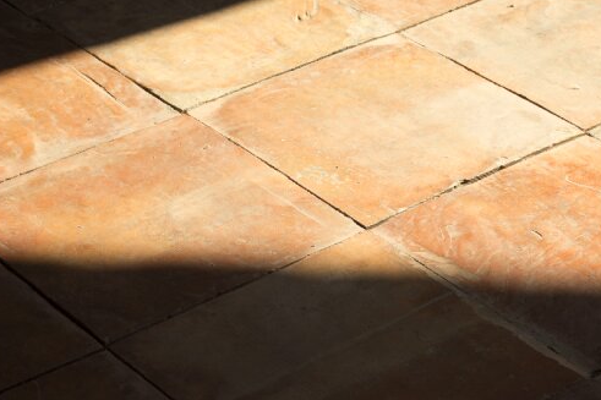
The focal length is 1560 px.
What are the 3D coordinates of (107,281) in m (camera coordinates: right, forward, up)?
(-0.54, 4.41, -0.23)

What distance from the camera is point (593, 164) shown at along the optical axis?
191 inches

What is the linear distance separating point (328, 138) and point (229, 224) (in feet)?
1.77

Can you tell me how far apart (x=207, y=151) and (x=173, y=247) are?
1.65 feet

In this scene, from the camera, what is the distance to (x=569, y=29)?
5.56 meters

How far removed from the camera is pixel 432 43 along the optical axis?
216 inches

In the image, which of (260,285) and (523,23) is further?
(523,23)

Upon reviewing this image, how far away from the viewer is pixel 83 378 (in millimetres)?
4083

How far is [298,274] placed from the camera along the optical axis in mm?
4418

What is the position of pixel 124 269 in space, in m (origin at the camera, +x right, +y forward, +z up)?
(-0.50, 4.46, -0.20)

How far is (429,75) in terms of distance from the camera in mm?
5296

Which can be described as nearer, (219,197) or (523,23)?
(219,197)

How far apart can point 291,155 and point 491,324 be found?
1.00 metres

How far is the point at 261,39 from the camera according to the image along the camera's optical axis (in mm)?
5534

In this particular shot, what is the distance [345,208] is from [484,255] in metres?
0.46

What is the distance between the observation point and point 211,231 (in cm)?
459

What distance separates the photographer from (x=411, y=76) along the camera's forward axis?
5.29 m

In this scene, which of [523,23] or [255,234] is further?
[523,23]

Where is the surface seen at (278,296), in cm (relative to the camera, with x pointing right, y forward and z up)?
(-6, 434, -27)

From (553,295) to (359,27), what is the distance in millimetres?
1623

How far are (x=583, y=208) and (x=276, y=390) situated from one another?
3.93ft
